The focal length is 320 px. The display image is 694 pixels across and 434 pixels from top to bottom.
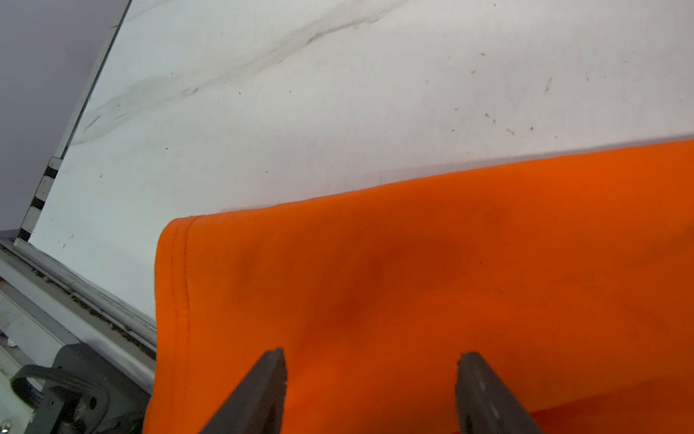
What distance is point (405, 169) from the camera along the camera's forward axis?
162mm

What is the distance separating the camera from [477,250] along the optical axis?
0.134 metres

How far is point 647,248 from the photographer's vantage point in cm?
10.9

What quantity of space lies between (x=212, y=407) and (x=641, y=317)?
0.599 ft

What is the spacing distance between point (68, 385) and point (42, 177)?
243 mm

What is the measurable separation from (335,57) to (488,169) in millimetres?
115

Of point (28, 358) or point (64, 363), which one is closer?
point (64, 363)

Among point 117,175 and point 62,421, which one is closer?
point 62,421

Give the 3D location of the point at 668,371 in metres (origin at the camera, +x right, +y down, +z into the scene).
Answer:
(0.108, 0.048, 0.102)

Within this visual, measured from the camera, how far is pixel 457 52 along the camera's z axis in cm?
15.9

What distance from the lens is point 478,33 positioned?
15.6 centimetres

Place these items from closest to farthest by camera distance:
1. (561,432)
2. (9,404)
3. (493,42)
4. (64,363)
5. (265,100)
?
(561,432) < (493,42) < (265,100) < (64,363) < (9,404)

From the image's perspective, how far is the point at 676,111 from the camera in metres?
0.115

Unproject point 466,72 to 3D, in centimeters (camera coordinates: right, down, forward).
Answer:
(6.2, -7.0, 15.5)

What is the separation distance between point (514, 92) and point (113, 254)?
27.8 centimetres

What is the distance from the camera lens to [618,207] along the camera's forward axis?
11.5 cm

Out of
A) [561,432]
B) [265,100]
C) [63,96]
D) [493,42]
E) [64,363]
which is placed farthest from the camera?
[63,96]

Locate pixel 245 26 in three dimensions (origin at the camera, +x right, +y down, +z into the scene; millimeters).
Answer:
(-73, -131, 232)

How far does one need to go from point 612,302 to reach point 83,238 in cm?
33.3

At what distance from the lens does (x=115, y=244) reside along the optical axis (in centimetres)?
24.9

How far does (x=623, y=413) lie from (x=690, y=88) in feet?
0.395

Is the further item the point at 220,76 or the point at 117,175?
the point at 117,175

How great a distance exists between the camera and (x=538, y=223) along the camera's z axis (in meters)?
0.126
